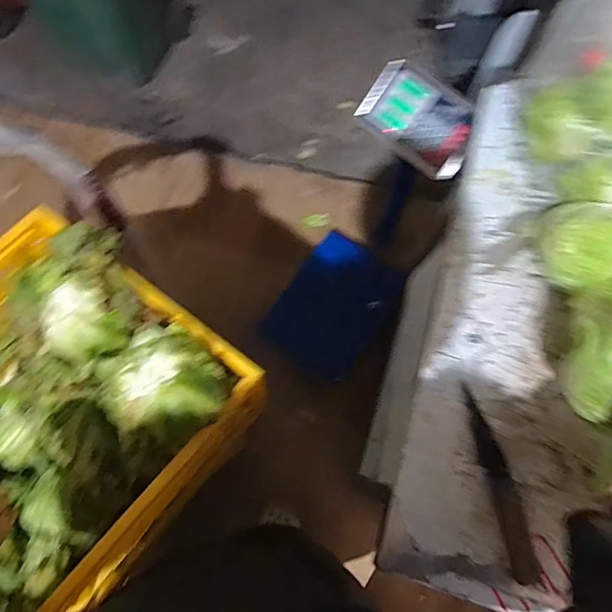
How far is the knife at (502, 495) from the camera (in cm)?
54.5
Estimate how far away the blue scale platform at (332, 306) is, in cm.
125.0
